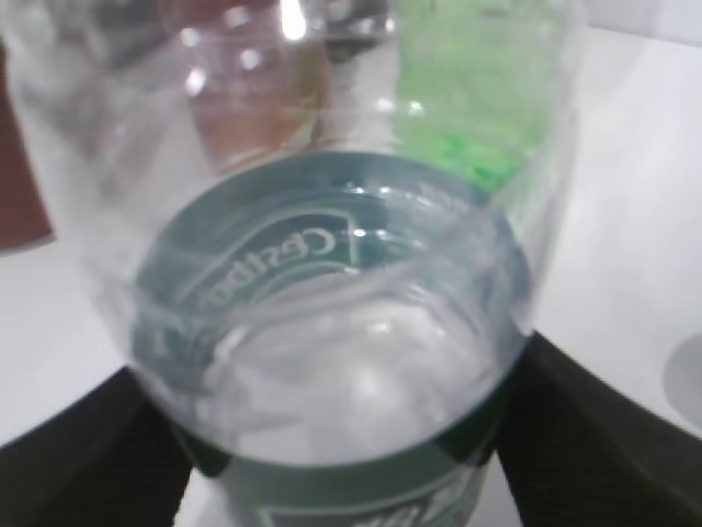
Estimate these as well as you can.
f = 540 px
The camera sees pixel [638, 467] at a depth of 0.065 m.
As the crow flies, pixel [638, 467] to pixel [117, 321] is 0.150 m.
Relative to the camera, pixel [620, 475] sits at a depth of 0.065 m.
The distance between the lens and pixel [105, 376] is 0.159 m.
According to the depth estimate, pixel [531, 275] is 0.174 m from the camera.
